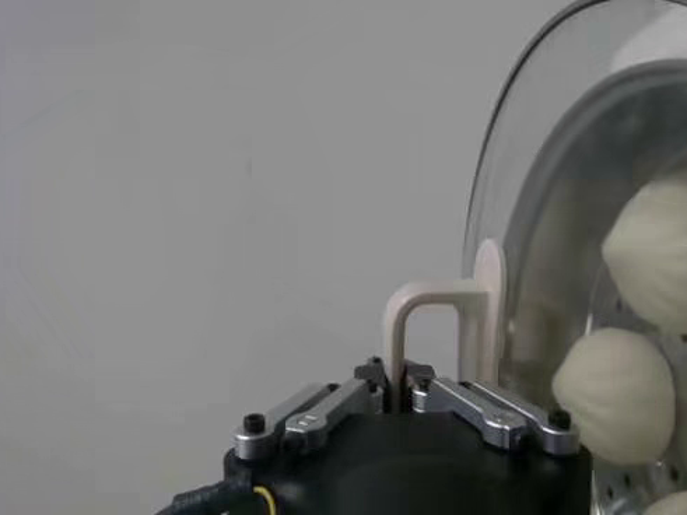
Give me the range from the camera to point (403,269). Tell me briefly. Point (403,269) has a depth from the camera of 21 in.
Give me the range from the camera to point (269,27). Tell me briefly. Point (269,27) has a depth from the camera of 21 in.
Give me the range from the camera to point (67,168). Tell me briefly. Point (67,168) has a depth from the camera of 22 in.
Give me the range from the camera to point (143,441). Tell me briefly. Point (143,441) has a depth from the camera of 22 in.
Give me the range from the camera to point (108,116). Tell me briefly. Point (108,116) has a depth from the camera of 22 in.
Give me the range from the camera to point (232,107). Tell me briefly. Point (232,107) has a depth from the camera of 21 in.
